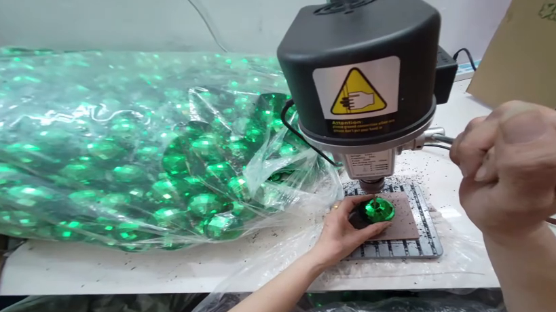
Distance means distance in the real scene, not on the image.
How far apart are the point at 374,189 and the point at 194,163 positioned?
1.101 ft

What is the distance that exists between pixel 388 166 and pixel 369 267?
0.805 ft

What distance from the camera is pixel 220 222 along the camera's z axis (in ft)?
1.066

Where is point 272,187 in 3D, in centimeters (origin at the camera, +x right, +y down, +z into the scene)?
(-0.9, 7.1, 36.3)

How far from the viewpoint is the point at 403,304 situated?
28.7 cm

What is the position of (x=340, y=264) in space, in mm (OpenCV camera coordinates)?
(97, 231, 297)

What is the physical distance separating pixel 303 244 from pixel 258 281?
0.112m

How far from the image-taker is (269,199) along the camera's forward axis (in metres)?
0.350

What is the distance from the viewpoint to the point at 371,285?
254 millimetres

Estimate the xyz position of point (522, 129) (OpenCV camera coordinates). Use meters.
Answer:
(0.093, -0.015, 0.068)

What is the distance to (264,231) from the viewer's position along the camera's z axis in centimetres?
41.5

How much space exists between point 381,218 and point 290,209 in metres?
0.147

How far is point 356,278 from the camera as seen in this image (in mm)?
271

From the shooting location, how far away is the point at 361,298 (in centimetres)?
55.1

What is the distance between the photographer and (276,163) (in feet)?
1.081

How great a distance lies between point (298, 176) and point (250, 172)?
0.133 meters

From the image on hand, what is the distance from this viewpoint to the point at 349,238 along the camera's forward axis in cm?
26.3
